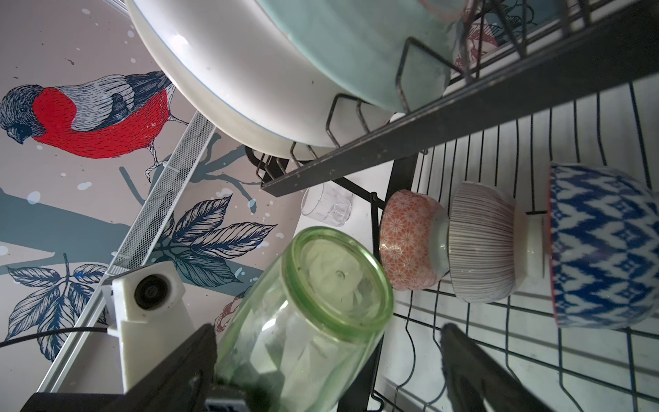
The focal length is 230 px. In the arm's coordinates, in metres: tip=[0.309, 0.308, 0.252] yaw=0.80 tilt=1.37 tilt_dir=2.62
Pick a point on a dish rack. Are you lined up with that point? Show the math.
Dish rack: pixel (490, 121)
Where the gripper would land if lowered vertically: (375, 348)
Gap right in the image ≈ 0.086 m
Gap up in the image ≈ 0.040 m
Image right, in the arm's axes = (cos(yaw), sin(yaw)) = (cos(0.80), sin(0.80)) = (0.697, 0.717)
Image up, in the arm's axes = (-sin(yaw), cos(yaw)) = (-0.717, 0.697)
Move = gap right × image right + gap up × image up = 0.086 × (0.697, 0.717) + 0.040 × (-0.717, 0.697) = (0.031, 0.090) m
New position = tip + move = (0.309, 0.308) + (0.031, 0.090) = (0.340, 0.398) m
Length of the move = √(0.031² + 0.090²) = 0.095 m
Lined up (within 0.02 m)? 0.095 ≥ 0.02, so no
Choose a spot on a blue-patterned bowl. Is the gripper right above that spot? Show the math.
Blue-patterned bowl: pixel (602, 208)
Where the gripper would land if lowered vertically: (375, 348)
Gap right in the image ≈ 0.107 m
Gap up in the image ≈ 0.058 m
Image right, in the arm's axes = (cos(yaw), sin(yaw)) = (cos(0.80), sin(0.80)) = (0.697, 0.717)
Image up, in the arm's axes = (-sin(yaw), cos(yaw)) = (-0.717, 0.697)
Move = gap right × image right + gap up × image up = 0.107 × (0.697, 0.717) + 0.058 × (-0.717, 0.697) = (0.033, 0.117) m
New position = tip + move = (0.309, 0.308) + (0.033, 0.117) = (0.342, 0.425) m
Length of the move = √(0.033² + 0.117²) = 0.122 m
Lined up (within 0.02 m)? 0.122 ≥ 0.02, so no
